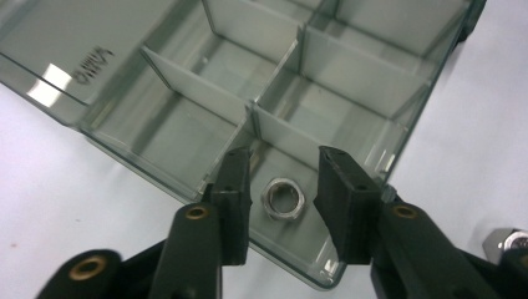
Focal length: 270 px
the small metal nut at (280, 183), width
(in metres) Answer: 0.022 meters
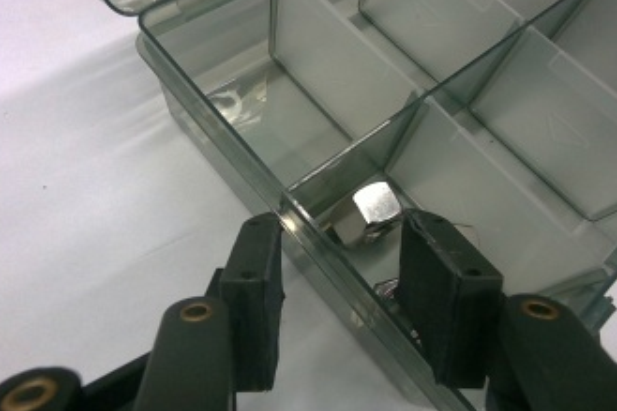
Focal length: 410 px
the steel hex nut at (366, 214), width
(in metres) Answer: 0.020 meters
